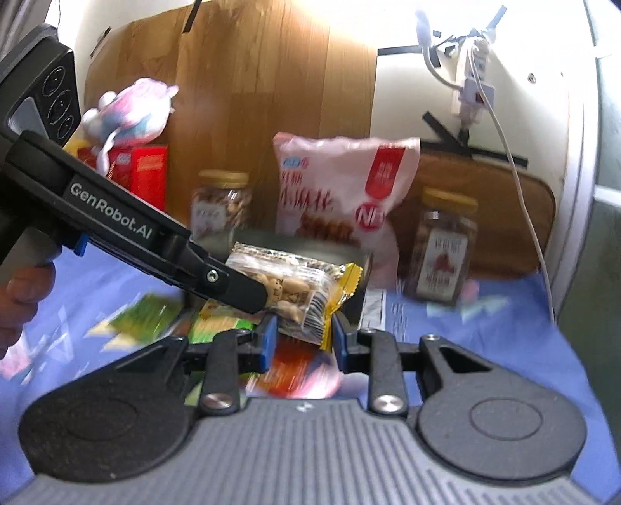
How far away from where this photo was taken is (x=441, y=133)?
41.4 cm

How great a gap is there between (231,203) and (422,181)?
0.308 metres

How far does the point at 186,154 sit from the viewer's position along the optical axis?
53.1 cm

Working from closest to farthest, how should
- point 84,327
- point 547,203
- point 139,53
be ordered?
point 84,327 < point 547,203 < point 139,53

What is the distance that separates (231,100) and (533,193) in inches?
22.85

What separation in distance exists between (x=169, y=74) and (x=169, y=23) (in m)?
0.138

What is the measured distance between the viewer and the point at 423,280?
386 millimetres

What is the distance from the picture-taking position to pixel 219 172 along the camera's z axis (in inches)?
18.04

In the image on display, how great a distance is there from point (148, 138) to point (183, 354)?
0.522m

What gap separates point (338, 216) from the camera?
41.3 cm

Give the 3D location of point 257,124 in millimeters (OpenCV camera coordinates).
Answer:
(-86, -225, 481)

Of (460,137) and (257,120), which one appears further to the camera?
(257,120)

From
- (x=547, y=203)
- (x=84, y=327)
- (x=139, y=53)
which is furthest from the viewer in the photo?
(x=139, y=53)

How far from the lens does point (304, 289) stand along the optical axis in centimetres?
14.2

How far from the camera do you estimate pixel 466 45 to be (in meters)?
0.318

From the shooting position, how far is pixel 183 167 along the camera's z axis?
21.29 inches

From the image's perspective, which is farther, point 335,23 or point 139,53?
point 139,53

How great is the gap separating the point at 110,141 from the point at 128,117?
0.172 feet

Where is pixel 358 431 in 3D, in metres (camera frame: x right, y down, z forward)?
(0.011, 0.036, 0.048)

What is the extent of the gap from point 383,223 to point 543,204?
0.325m

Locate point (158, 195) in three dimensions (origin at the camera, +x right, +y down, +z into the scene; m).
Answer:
(-0.292, -0.106, 0.516)

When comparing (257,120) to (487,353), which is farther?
(257,120)

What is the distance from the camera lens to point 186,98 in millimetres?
496
